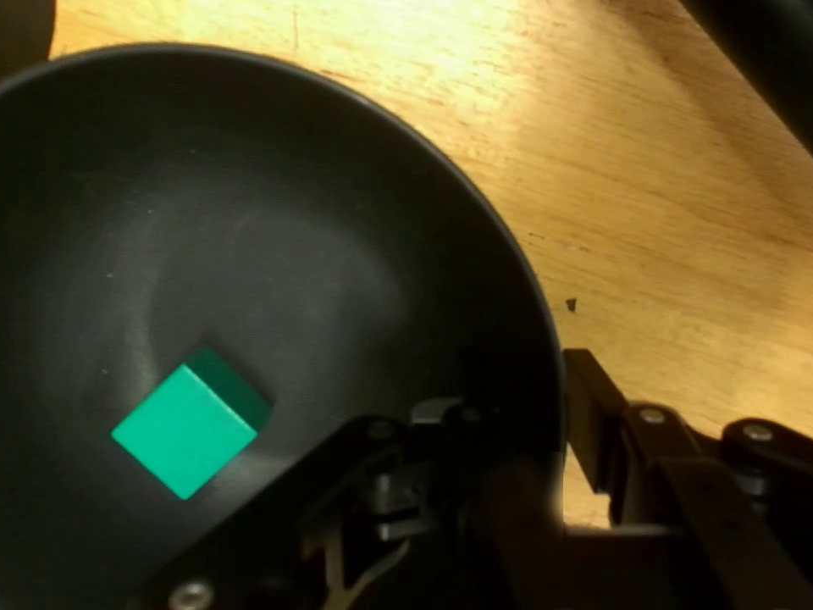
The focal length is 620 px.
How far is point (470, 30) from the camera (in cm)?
18.5
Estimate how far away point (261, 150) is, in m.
0.165
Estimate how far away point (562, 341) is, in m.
0.205
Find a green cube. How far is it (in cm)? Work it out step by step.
Pixel: (198, 418)
Endpoints: (157, 387), (230, 461)
Span in the image = √((230 − 157)² + (461 − 387)²) = 104 px
Real span ≈ 3.1 cm
Distance from the camera = focal length × real span / span in the image = 620 × 3.1 / 104 = 18.5 cm
